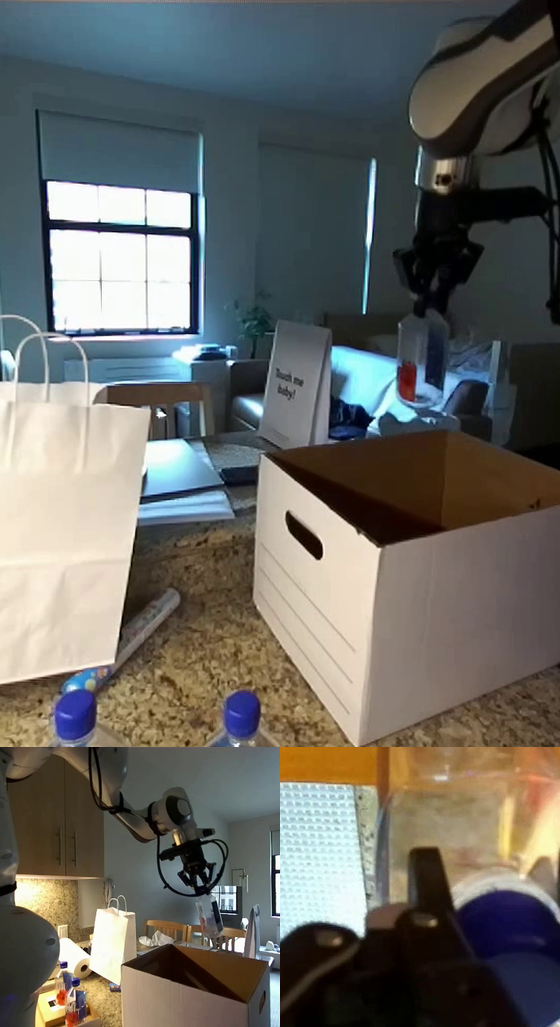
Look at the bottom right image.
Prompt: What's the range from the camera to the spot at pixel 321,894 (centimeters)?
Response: 197.2 centimeters.

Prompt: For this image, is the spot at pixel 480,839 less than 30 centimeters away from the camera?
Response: Yes

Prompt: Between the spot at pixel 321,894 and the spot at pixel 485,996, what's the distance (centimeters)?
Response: Around 189.8 centimeters, point to point.

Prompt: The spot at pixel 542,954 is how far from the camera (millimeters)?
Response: I'd estimate 145 millimeters.

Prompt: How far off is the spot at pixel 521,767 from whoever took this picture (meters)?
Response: Looks like 0.195 meters.

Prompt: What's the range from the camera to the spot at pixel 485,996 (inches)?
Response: Somewhere near 3.9 inches.

